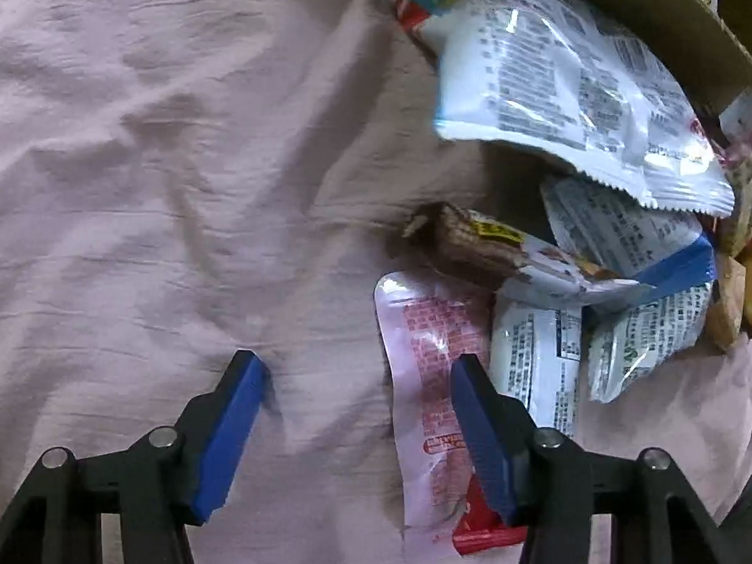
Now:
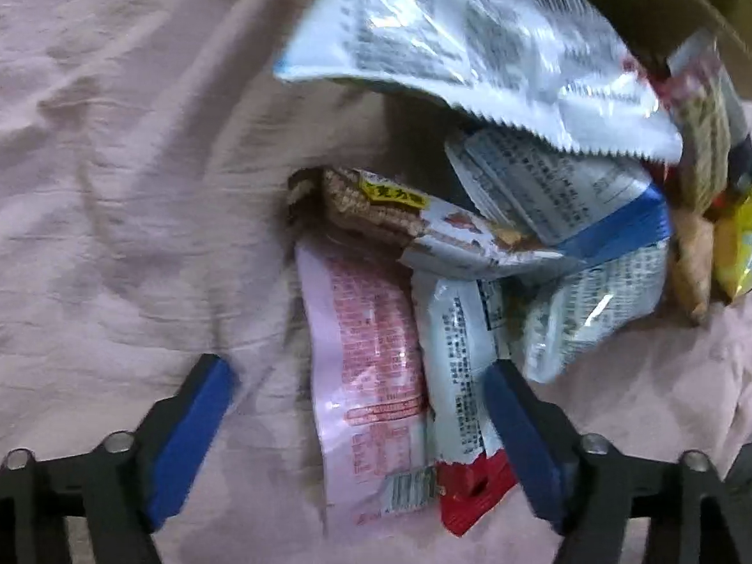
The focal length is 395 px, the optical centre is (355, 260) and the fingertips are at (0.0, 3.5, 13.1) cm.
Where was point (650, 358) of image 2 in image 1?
[684, 383]
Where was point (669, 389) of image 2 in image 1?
[698, 412]
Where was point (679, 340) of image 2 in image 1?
[707, 367]
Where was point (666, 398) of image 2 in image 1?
[695, 420]
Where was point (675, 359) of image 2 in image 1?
[704, 385]
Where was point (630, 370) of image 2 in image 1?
[670, 394]
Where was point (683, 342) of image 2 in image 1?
[711, 369]
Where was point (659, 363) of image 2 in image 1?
[690, 388]
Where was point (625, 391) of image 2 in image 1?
[664, 413]
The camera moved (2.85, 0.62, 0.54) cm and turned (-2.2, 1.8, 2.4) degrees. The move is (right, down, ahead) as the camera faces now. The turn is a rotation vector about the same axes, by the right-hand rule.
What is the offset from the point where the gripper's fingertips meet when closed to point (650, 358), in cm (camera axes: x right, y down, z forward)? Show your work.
In image 1: (684, 383)
Lens distortion: too large to triangulate
Depth by eye ≈ 14.2 cm
Right of the camera ≈ 13.8 cm
Down from the camera ≈ 4.5 cm
From the fingertips = (right, down, depth) − fingertips = (13.8, 4.5, 14.2) − (0.0, 3.5, 13.1) = (13.8, 1.0, 1.1) cm
Between the fingers? no
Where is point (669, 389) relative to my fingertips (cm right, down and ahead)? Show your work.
In image 1: (698, 412)
Lens distortion: too large to triangulate
Depth by eye ≈ 14.3 cm
Right of the camera ≈ 15.8 cm
Down from the camera ≈ 6.5 cm
From the fingertips = (right, down, depth) − fingertips = (15.8, 6.5, 14.3) − (0.0, 3.5, 13.1) = (15.8, 3.0, 1.2) cm
Between the fingers? no
